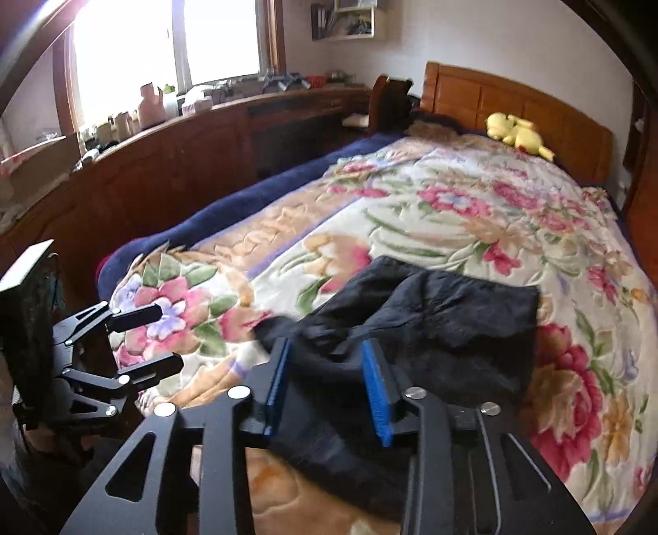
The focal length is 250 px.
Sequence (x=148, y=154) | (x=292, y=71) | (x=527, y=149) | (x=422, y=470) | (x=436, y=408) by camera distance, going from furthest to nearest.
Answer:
(x=292, y=71) > (x=527, y=149) > (x=148, y=154) > (x=436, y=408) > (x=422, y=470)

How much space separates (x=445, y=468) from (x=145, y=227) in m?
1.16

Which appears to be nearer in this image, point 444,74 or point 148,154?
point 148,154

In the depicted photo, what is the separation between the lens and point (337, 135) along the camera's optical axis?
58.23 inches

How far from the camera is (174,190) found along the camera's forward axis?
0.89 meters

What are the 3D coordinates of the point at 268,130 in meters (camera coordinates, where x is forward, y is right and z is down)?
(1.156, -0.307, -0.771)

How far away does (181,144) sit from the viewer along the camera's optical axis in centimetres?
80.8

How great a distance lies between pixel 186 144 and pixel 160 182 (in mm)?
186

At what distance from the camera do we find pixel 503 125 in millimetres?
1040

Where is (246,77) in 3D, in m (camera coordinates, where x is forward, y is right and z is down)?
(1.244, -0.536, -1.324)

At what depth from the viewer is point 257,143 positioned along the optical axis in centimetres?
114.9

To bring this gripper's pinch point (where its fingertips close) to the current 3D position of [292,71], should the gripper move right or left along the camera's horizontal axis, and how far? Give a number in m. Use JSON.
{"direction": "left", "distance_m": 0.253}

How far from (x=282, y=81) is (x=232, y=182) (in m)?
0.93

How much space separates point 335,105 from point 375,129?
54.6 centimetres

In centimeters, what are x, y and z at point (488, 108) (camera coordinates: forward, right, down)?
(109.7, 101.6, -106.2)

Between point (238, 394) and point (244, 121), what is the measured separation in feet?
4.06

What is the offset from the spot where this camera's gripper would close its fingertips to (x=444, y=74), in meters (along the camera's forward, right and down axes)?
(1.012, 0.775, -1.378)

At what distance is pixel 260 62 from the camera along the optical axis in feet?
4.04

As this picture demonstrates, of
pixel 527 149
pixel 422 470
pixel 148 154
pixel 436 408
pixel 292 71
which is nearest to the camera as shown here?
pixel 422 470

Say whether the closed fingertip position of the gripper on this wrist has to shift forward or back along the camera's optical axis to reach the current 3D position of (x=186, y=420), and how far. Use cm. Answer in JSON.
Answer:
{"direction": "back", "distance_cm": 6.8}

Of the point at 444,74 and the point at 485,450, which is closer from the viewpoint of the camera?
the point at 485,450

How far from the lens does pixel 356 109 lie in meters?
1.54

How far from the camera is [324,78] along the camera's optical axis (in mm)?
1592

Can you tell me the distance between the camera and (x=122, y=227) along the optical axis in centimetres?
76.7

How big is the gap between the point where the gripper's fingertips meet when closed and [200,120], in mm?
1102

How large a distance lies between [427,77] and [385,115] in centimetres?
66.4

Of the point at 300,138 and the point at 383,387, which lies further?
the point at 300,138
